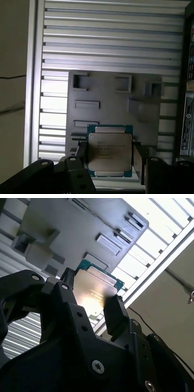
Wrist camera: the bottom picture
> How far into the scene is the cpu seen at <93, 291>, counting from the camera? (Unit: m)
0.146
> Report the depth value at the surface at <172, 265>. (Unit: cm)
128.4
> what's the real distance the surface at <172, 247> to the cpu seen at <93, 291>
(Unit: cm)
29.5
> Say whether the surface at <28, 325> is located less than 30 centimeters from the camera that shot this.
no
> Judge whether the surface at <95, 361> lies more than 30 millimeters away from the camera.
yes
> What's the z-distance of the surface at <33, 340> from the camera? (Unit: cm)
48.5
